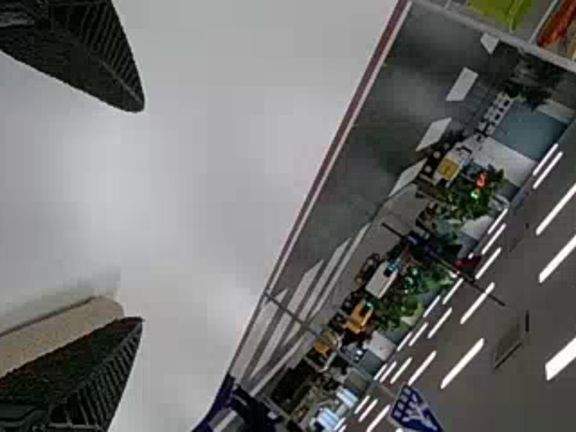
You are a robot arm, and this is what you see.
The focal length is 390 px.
Q1. Range to the spot at pixel (450, 76)?
(A) 3.34 m
(B) 5.09 m
A1. B

Q2. Is the spot at pixel (569, 312) or the spot at pixel (236, 139) the nearer one?
(A) the spot at pixel (236, 139)
(B) the spot at pixel (569, 312)
A2. A

Q3. What depth would a depth sensor at the camera report for the spot at pixel (400, 305)?
(A) 7.74 m
(B) 15.02 m
A3. A

